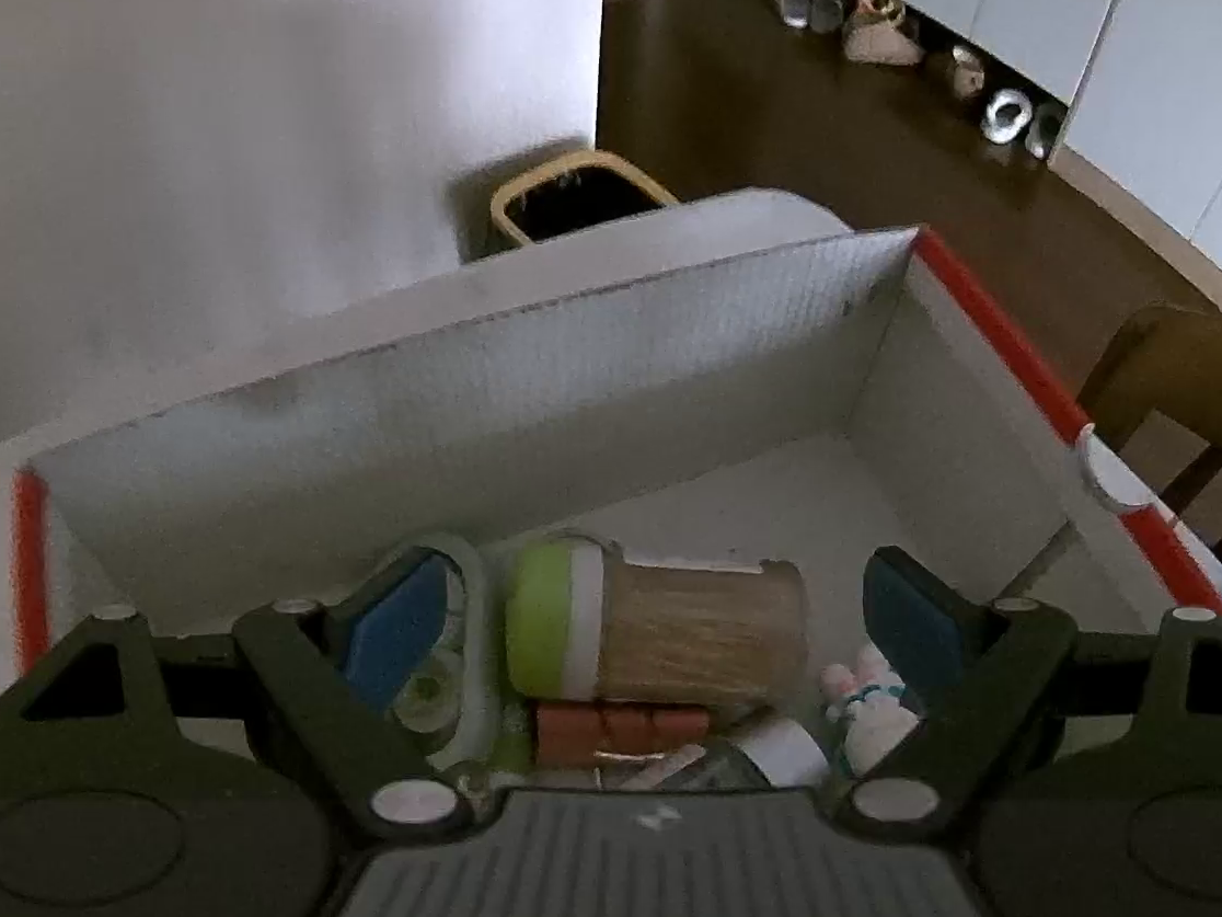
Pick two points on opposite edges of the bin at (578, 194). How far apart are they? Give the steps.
True size ≈ 22.4 cm
Edge pixels: (491, 214), (644, 172)
Apparent size = √((644 − 491)² + (214 − 172)²) = 159 px
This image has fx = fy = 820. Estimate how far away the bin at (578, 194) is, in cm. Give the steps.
Depth = focal length × true size / apparent size = 820 × 22.4 / 159 = 115.5 cm
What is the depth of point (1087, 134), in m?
1.66
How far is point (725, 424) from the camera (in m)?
0.28
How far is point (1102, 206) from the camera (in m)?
1.72
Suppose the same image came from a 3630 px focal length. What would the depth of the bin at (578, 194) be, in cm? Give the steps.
Depth = focal length × true size / apparent size = 3630 × 22.4 / 159 = 511.4 cm
